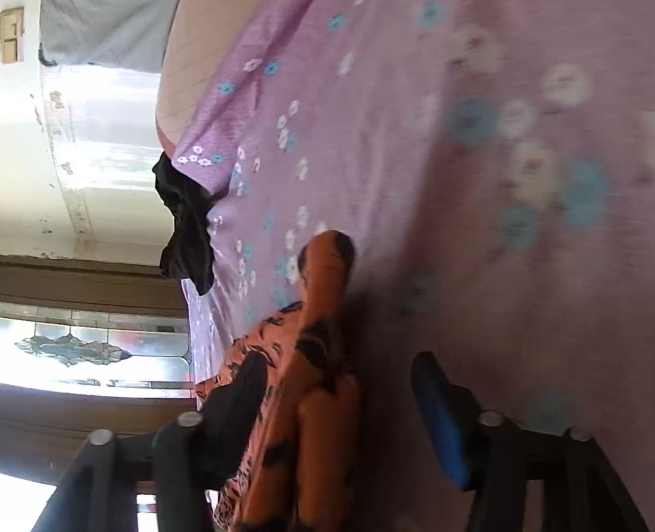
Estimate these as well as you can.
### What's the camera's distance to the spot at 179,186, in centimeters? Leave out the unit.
63.4

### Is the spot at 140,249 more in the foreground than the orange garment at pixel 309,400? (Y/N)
N

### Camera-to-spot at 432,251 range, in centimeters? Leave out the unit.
11.8

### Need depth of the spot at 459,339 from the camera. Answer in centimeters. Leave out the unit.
10.2

